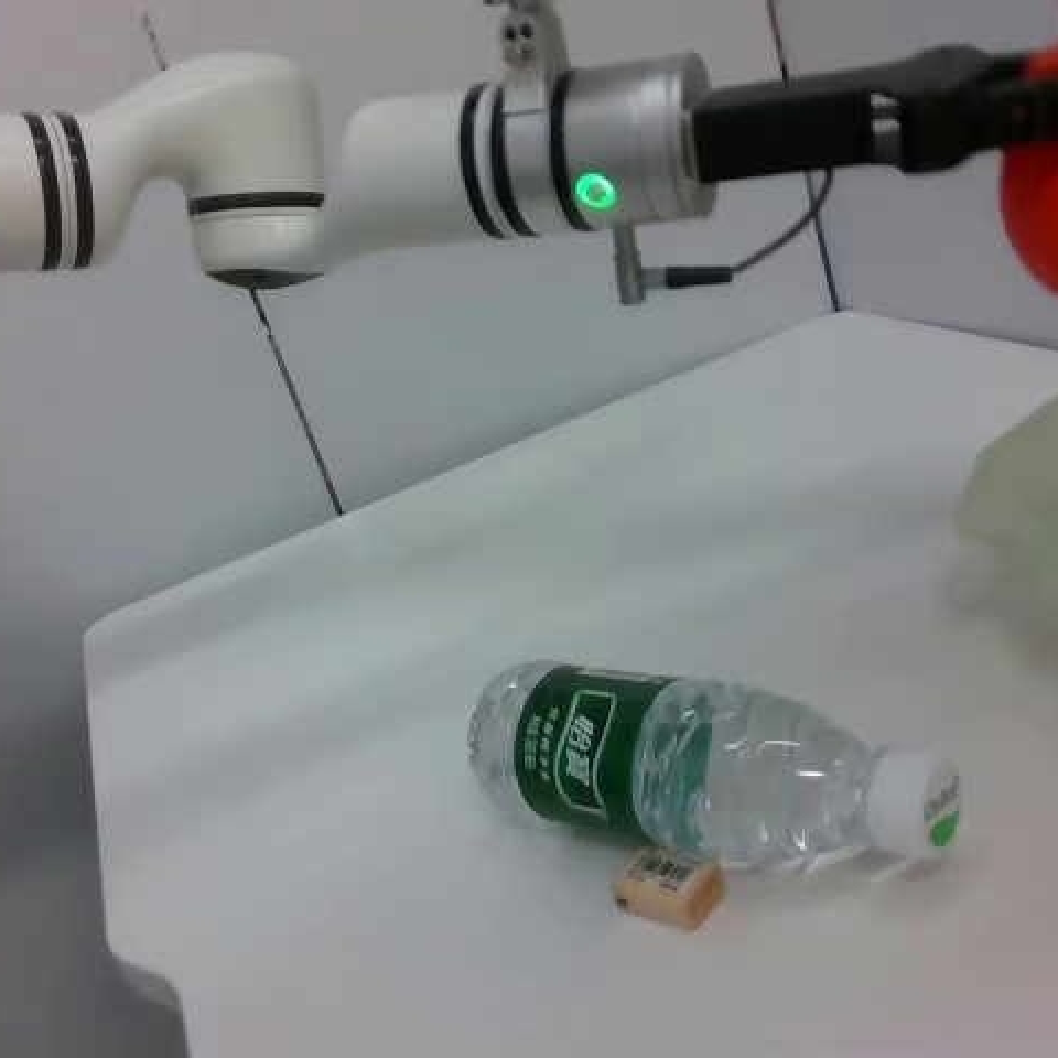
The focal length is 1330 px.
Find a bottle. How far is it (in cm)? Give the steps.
Position in the image: (728, 772)
Edge pixels: (695, 854), (734, 686)
Apparent size = sqrt((734 - 695)**2 + (854 - 686)**2) = 172 px
True size ~ 5.8 cm
Distance from the camera = focal length * true size / apparent size = 1330 * 5.8 / 172 = 44.8 cm
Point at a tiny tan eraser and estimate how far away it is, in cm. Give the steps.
Position in the image: (668, 887)
Edge pixels: (622, 872), (717, 900)
Apparent size = sqrt((717 - 622)**2 + (900 - 872)**2) = 99 px
True size ~ 3.3 cm
Distance from the camera = focal length * true size / apparent size = 1330 * 3.3 / 99 = 44.3 cm
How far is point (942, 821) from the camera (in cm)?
40.9
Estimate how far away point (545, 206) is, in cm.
48.3
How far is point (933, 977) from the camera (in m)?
0.392
